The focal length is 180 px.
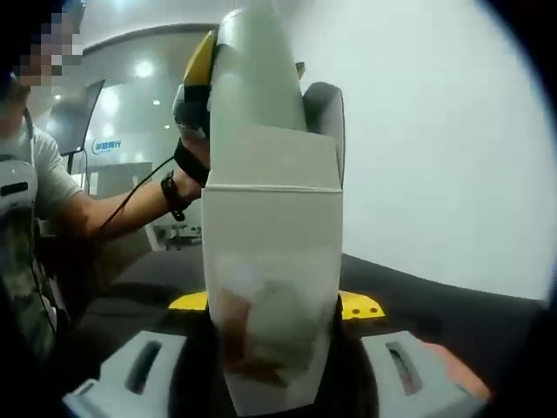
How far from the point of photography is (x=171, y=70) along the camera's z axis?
178.1 cm

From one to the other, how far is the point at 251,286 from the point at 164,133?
246.6 cm

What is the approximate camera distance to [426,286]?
0.895ft

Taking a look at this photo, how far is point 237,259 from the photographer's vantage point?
70 mm

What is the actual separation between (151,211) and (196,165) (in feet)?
0.375

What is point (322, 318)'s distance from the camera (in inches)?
3.04

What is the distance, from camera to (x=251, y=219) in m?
0.071

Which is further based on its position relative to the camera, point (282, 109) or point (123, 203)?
point (123, 203)

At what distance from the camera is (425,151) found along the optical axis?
1.051ft

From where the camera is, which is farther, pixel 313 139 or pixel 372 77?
pixel 372 77

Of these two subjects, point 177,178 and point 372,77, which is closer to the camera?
point 177,178

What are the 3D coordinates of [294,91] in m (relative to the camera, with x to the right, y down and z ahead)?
(0.010, -0.069, 0.091)

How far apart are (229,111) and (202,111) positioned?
0.251ft

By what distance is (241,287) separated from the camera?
71 mm

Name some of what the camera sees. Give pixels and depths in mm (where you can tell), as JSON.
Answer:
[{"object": "white carton box", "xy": [271, 279], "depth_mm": 72}, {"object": "grey shirt", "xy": [54, 174]}, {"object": "black tabletop", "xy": [452, 313]}]

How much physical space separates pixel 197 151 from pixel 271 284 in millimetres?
181

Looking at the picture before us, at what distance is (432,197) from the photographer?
1.031 feet

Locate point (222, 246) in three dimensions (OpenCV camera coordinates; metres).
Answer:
(-0.022, 0.015, 0.070)
